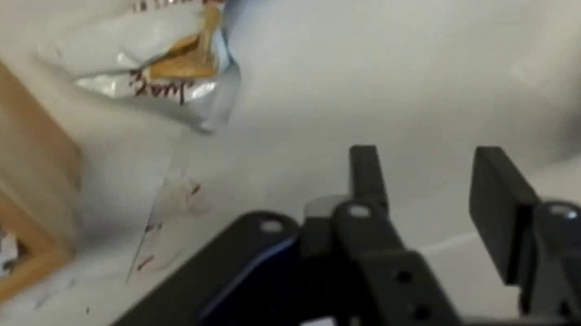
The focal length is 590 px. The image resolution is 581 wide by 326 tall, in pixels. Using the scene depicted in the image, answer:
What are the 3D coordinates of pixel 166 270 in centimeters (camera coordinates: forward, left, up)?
(27.5, 5.6, -4.8)

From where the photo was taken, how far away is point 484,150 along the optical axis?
161 millimetres

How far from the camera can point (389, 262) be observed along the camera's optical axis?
0.101 meters

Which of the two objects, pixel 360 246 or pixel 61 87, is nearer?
pixel 360 246

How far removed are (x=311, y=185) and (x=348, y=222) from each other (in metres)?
0.150

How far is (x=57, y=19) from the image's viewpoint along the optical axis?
20.4cm

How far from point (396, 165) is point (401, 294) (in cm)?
19.1

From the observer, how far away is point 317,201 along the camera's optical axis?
266 millimetres

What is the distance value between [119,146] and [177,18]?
0.068 metres

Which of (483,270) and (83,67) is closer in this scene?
(83,67)

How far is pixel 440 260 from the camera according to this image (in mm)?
323

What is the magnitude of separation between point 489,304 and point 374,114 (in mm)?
162

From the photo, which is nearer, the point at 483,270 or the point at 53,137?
the point at 53,137

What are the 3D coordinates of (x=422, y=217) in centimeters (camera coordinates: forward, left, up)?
(30.4, -6.8, -2.8)

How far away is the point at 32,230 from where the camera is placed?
173 millimetres

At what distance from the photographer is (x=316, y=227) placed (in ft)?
0.433

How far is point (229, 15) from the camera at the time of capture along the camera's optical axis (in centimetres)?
21.9

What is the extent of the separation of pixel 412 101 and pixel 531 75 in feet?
0.198

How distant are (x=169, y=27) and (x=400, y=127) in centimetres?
12.1

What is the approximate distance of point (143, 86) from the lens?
0.669 ft

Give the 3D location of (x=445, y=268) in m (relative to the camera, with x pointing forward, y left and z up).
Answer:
(0.328, -0.085, -0.058)

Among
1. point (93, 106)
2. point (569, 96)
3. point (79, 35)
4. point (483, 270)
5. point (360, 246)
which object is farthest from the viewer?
point (483, 270)

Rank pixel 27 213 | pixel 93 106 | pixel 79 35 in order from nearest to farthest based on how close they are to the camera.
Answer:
pixel 27 213, pixel 79 35, pixel 93 106
